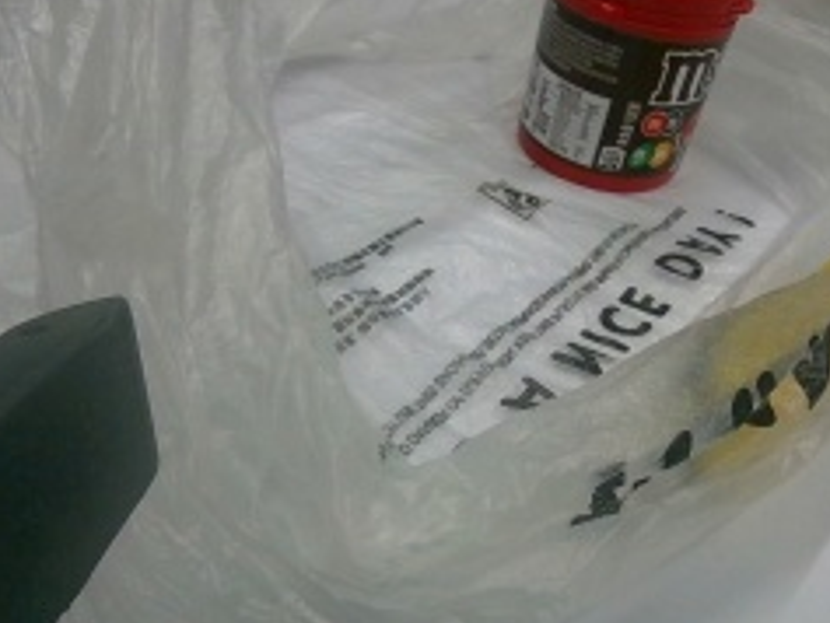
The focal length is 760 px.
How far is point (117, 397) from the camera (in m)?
0.082
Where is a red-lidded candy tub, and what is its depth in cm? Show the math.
Location: (632, 61)
Endpoints: (538, 36), (711, 79)
Size in the image = √((711 − 538)² + (79 − 36)²) = 178 px
Real size ≈ 6.0 cm
Distance from the camera = focal length × real size / size in the image = 760 × 6.0 / 178 = 25.6 cm
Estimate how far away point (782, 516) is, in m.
0.189
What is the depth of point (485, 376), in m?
0.204
